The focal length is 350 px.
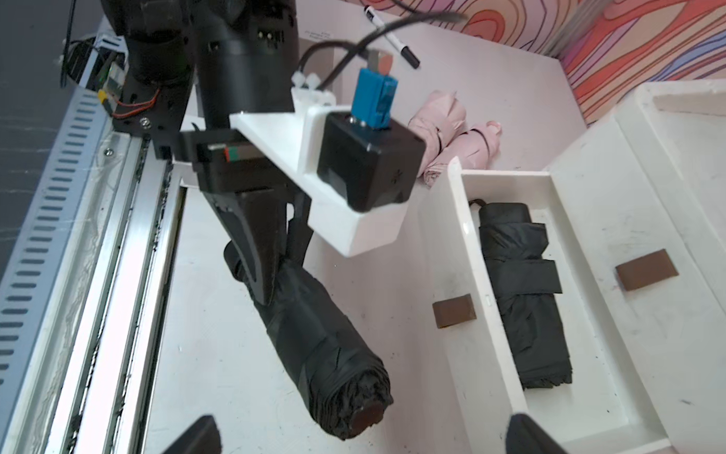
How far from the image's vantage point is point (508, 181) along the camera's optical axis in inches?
13.77

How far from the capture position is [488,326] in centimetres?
26.6

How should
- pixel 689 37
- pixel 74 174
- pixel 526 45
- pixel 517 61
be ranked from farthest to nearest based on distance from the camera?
pixel 526 45 > pixel 517 61 > pixel 689 37 > pixel 74 174

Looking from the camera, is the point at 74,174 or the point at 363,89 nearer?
the point at 363,89

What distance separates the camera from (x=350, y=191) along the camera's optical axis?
0.469ft

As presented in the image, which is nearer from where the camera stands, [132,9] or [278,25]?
[278,25]

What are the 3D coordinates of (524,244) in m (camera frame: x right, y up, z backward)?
(0.153, -0.016, -0.329)

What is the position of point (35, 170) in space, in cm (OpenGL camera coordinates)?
(-34.3, 5.5, -37.2)

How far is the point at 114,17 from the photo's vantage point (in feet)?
1.166

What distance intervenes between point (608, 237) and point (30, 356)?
0.509 meters

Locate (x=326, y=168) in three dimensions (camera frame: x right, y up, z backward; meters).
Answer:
(-0.016, 0.023, -0.151)

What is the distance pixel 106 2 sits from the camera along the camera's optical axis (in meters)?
0.341

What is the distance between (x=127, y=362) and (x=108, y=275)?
0.275 ft

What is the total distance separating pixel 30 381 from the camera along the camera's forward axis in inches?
11.67

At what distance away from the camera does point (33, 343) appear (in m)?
0.309

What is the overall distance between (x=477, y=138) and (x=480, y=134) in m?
0.028

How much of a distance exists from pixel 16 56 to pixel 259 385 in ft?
1.507

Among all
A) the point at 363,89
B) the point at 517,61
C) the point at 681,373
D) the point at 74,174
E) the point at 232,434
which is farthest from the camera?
the point at 517,61

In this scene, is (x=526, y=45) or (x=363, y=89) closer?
(x=363, y=89)

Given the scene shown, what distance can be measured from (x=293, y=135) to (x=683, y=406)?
1.070 feet

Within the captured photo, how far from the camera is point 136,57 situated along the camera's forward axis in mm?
397

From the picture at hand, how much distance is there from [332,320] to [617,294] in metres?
0.253

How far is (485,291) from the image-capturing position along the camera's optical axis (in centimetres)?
27.8
